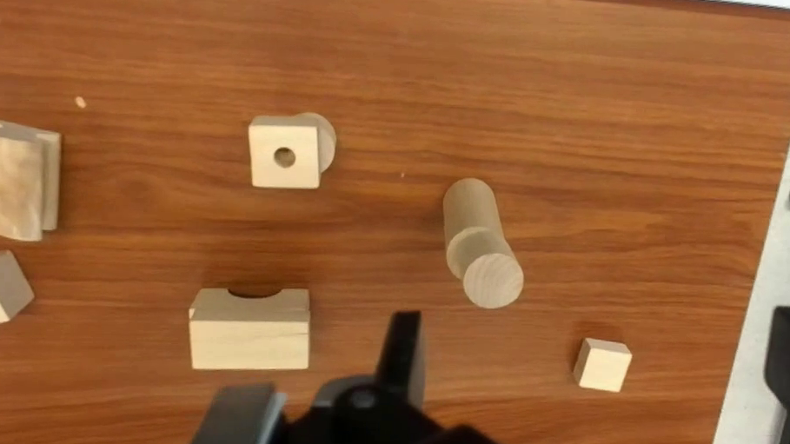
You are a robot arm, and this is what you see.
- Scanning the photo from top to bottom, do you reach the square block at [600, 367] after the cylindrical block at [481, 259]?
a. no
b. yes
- b. yes
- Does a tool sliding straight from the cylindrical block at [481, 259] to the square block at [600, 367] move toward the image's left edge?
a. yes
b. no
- b. no
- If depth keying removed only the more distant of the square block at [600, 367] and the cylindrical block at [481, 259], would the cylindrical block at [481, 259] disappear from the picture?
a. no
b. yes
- a. no
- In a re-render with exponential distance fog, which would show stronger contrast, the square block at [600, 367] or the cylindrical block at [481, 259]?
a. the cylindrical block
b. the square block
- a. the cylindrical block
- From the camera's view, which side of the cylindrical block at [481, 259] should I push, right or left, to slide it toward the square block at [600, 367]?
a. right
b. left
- b. left
